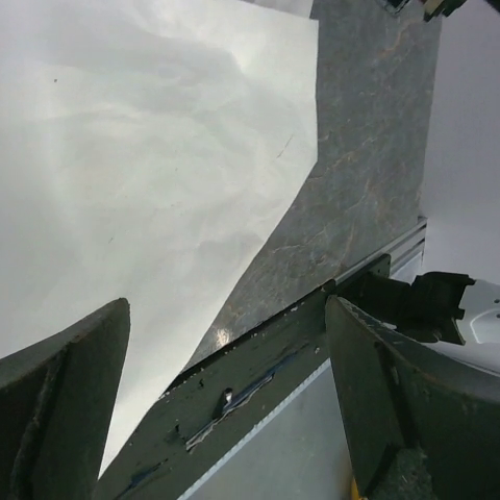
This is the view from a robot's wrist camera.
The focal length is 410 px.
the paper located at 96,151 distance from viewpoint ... 24 cm
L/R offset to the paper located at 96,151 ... 8 cm left
